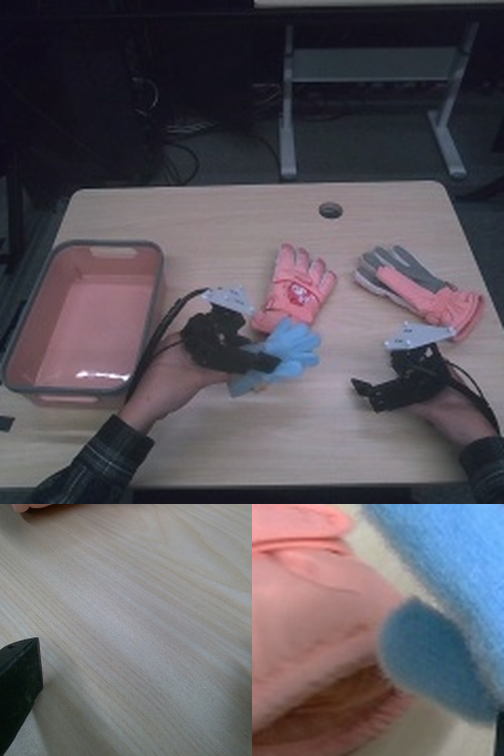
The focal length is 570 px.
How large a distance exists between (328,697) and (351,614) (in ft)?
0.083

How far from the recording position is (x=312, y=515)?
199mm

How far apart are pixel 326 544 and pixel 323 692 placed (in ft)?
0.166

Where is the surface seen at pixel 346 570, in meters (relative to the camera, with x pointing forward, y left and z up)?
(0.182, 0.008, 0.017)

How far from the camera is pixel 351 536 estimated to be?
0.248 meters

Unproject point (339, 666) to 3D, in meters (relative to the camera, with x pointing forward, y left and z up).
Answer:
(0.156, 0.009, -0.010)

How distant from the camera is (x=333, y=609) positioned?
0.165 metres

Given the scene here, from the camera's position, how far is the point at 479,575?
0.091m

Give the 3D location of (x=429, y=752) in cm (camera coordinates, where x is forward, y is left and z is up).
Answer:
(19.6, -1.7, -4.2)

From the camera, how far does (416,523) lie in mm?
95

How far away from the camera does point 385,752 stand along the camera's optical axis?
195 millimetres

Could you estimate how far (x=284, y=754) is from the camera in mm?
187

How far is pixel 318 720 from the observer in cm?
18.6

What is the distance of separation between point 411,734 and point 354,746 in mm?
20

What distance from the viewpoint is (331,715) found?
0.610 ft
